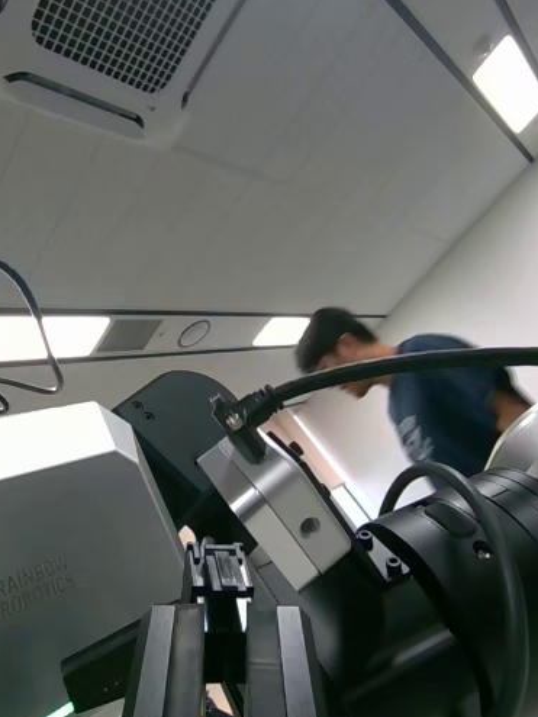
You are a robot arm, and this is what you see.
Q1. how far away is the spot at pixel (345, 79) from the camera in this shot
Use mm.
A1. 2613 millimetres.

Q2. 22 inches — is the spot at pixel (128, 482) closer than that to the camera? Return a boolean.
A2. True

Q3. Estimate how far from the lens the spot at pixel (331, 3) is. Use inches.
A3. 87.1 inches.

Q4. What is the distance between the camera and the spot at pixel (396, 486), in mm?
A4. 266 millimetres.

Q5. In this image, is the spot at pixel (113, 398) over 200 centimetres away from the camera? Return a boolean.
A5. True

